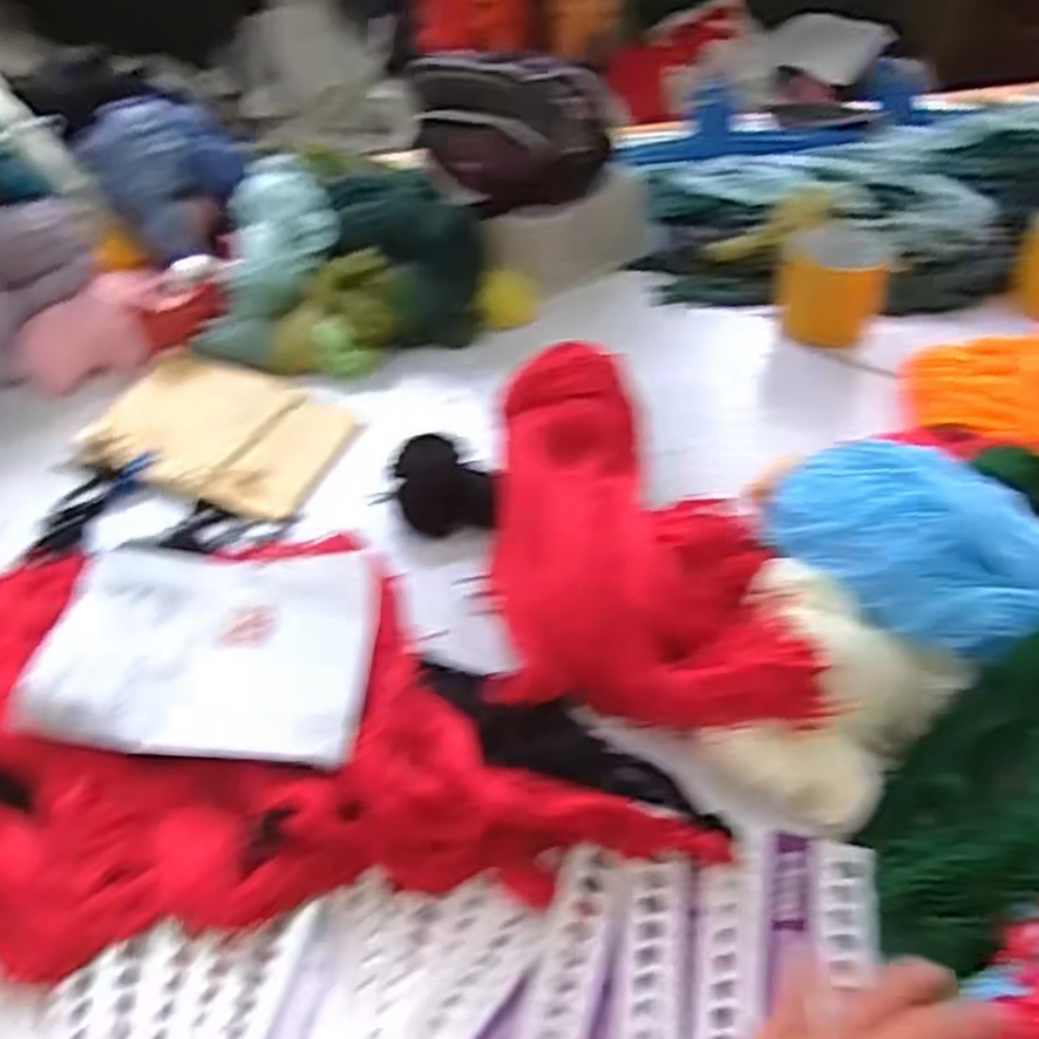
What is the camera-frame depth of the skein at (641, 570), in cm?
61.9
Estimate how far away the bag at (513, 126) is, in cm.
88.2
